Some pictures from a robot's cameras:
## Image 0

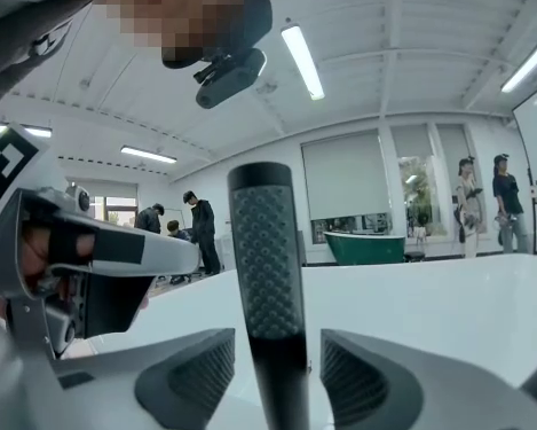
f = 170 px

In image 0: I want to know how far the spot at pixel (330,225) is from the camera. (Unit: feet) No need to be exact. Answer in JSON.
{"value_ft": 10}
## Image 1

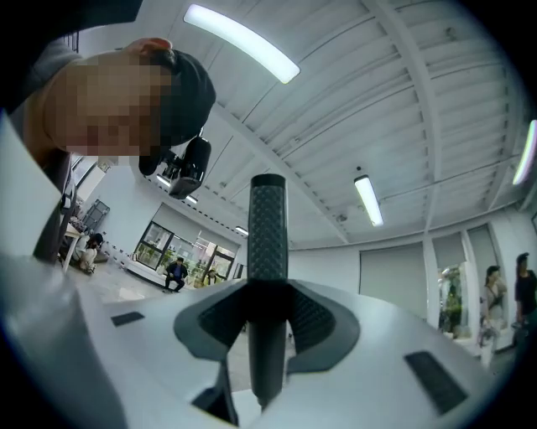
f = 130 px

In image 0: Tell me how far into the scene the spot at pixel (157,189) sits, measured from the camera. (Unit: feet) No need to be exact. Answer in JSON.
{"value_ft": 15}
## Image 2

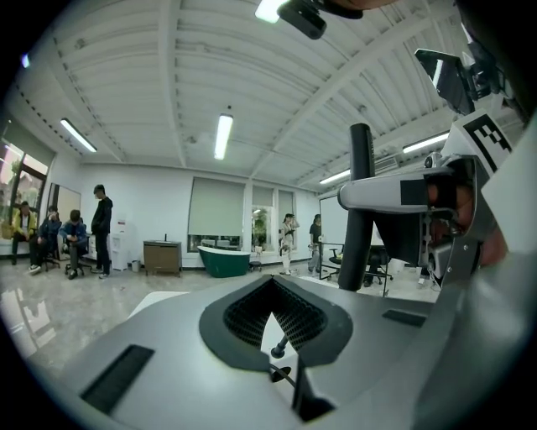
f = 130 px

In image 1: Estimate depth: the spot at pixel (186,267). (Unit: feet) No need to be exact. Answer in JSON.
{"value_ft": 12}
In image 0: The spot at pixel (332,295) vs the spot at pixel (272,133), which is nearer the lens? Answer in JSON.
{"value": "spot at pixel (332,295)"}
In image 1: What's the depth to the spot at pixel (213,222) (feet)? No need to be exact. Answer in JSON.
{"value_ft": 15}
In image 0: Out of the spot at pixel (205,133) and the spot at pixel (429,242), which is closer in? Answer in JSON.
{"value": "spot at pixel (429,242)"}
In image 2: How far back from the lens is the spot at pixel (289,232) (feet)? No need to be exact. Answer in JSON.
{"value_ft": 11}
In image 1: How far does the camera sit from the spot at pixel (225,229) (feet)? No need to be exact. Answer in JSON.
{"value_ft": 16}
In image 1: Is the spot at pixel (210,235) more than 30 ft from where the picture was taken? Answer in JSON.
{"value": false}
